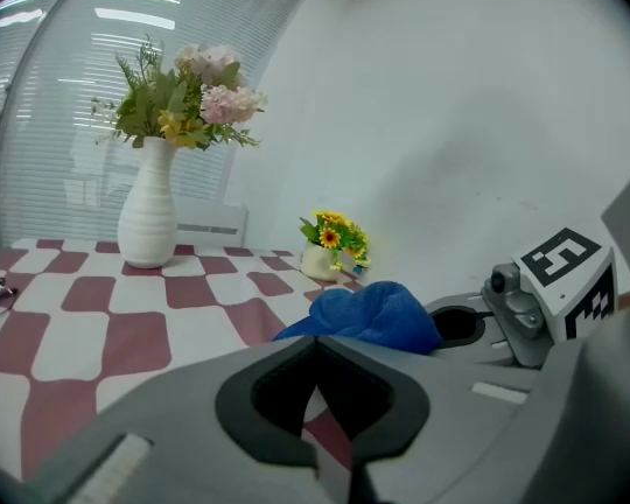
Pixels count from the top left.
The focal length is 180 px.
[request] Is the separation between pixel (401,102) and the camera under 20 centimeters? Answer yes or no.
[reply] No
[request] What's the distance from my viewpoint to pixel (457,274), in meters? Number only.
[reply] 0.322
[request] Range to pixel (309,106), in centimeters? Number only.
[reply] 70.2
